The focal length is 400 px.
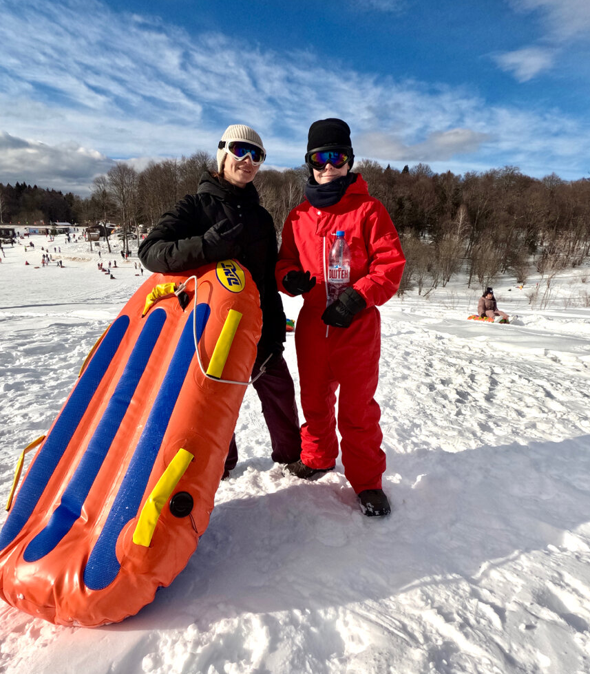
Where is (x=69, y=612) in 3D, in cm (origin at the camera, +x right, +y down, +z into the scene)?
(-82, 99, 144)

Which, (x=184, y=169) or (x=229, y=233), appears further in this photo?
(x=184, y=169)

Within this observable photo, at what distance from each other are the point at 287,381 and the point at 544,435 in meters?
2.24

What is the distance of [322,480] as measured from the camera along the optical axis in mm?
2708

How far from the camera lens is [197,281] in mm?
2161

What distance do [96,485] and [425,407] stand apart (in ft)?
9.98

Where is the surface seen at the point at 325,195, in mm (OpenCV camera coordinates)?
(181, -841, 2362)

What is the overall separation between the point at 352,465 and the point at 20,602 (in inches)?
66.7

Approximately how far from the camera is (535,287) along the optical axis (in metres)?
27.9

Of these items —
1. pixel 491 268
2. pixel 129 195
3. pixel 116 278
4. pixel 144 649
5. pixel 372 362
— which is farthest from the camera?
pixel 129 195

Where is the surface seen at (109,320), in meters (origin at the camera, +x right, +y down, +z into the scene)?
(-3.98, -0.37, 8.39)

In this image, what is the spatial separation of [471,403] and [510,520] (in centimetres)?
183

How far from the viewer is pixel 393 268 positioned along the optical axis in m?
2.32

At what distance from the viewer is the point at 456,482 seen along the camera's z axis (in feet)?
8.86

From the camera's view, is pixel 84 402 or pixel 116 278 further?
pixel 116 278

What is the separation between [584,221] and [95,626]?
53657 millimetres

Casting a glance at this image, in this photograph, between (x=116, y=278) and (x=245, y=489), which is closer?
(x=245, y=489)

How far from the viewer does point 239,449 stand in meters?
3.15

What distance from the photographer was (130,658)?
143 cm

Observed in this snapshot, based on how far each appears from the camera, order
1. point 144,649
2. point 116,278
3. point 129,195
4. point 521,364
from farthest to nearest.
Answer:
point 129,195 → point 116,278 → point 521,364 → point 144,649

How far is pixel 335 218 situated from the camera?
7.93ft

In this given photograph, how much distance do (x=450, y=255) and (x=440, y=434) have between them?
3216cm

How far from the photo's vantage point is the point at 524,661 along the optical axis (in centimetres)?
151
